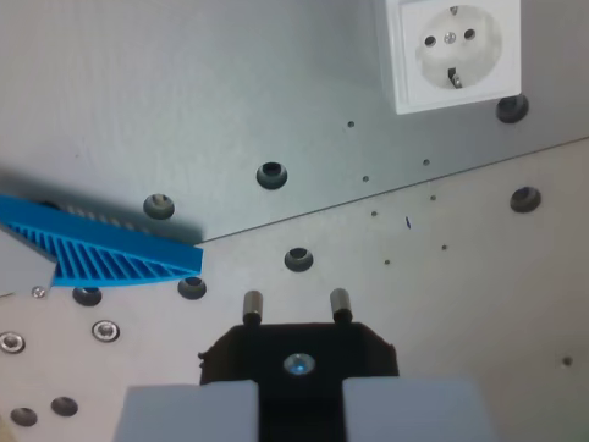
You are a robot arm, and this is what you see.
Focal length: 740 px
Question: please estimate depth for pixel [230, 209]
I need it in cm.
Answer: 44.2 cm

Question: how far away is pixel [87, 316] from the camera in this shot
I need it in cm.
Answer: 48.0 cm

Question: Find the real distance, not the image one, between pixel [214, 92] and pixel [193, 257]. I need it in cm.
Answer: 10.0 cm

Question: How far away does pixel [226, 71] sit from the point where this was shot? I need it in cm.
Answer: 40.0 cm

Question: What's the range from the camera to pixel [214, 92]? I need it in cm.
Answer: 40.6 cm

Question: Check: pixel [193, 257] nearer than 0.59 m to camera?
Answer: yep

